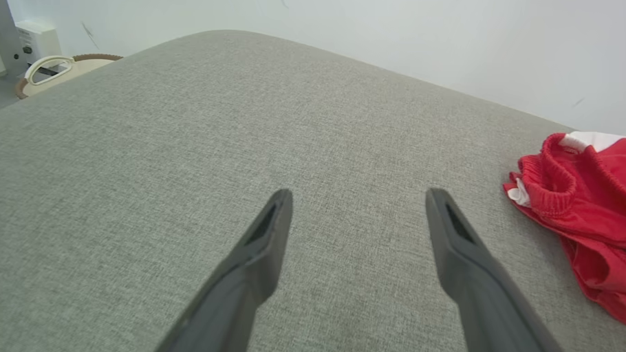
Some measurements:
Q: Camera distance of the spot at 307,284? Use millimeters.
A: 171
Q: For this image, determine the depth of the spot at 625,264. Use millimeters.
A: 164
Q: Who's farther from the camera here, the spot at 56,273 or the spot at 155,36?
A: spot at 155,36
